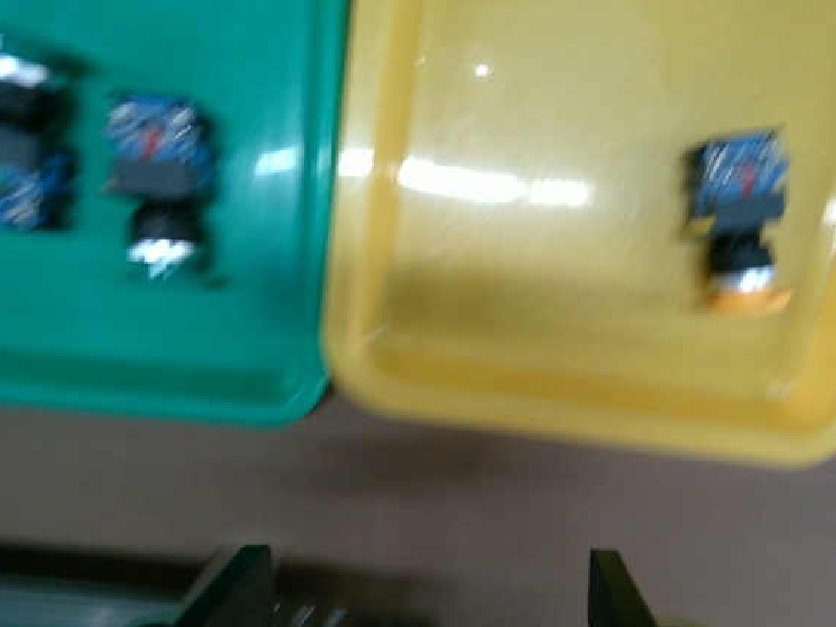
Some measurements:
Query: Calculate the gripper-frame translation, excluding approach, that aligns the gripper with the yellow tray at (518, 285). Roughly is fine. Write numbers in words.
Result: thirty-four millimetres right; eighty-one millimetres up
Query: How far ahead of the fingertips is the yellow tray at (518, 285), measured along the gripper's pointing direction? Roughly is fine. Write numbers in words.
Result: one hundred twenty-eight millimetres
